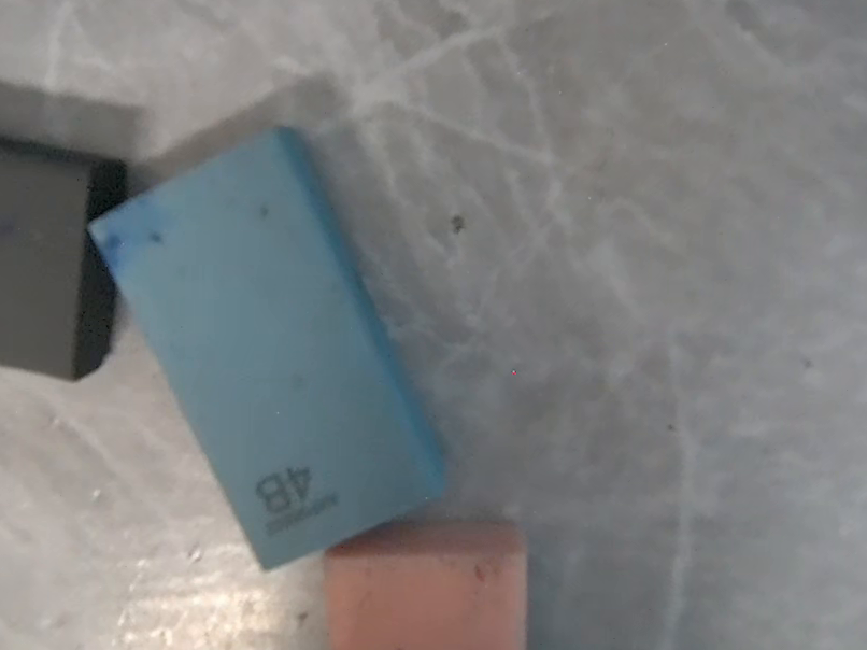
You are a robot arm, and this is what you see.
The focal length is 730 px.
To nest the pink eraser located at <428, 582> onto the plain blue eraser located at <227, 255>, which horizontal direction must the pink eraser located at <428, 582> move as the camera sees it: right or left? left
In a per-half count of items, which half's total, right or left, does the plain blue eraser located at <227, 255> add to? left
